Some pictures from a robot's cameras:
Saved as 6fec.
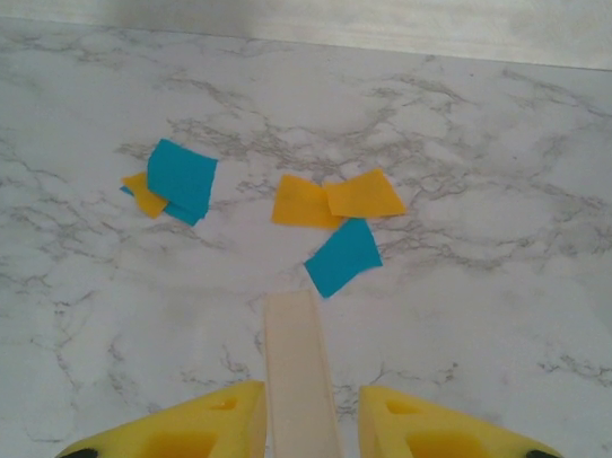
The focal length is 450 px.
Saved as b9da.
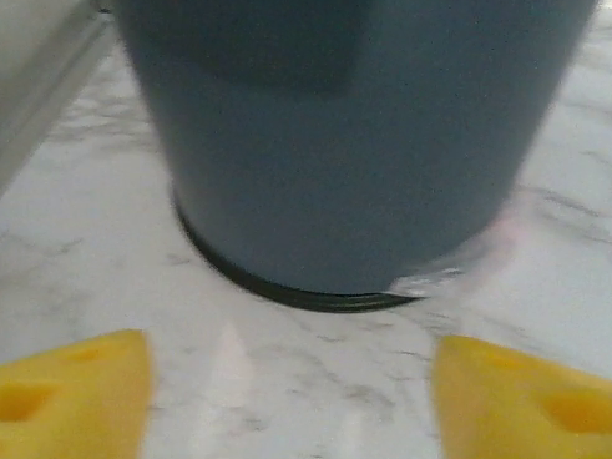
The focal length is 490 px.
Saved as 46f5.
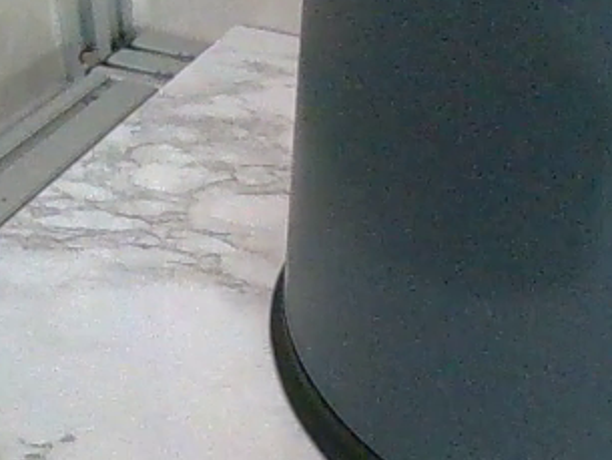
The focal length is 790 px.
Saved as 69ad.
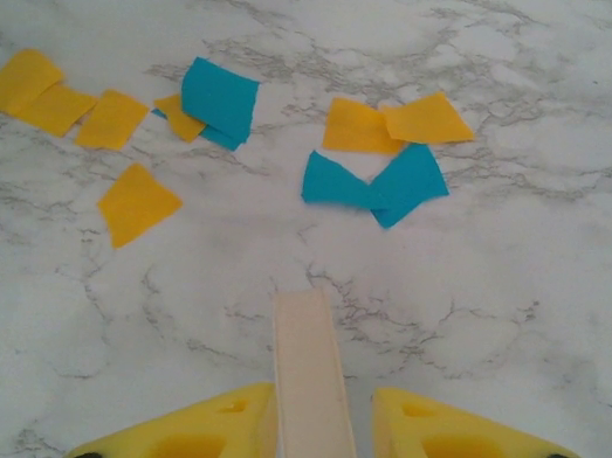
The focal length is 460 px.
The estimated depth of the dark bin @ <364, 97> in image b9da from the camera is 0.157 metres.
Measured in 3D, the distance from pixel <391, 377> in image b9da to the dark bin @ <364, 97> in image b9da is 0.160 metres.
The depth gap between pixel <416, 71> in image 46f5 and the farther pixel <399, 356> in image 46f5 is 0.032 metres.
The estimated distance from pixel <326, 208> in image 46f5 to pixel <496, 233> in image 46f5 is 0.061 metres.
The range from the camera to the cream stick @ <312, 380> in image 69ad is 0.089 metres.
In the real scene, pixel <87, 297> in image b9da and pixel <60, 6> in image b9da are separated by 0.346 metres, point to point.
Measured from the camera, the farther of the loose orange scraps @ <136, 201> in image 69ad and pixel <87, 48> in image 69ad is pixel <87, 48> in image 69ad.
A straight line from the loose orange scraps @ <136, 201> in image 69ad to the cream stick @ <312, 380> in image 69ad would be 0.259 metres long.
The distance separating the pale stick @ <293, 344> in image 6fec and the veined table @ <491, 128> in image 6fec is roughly 0.414 metres.
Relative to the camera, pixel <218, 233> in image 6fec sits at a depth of 0.363 metres.
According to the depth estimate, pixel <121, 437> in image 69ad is 0.070 metres from the camera.
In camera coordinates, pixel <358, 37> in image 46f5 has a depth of 0.178 metres.
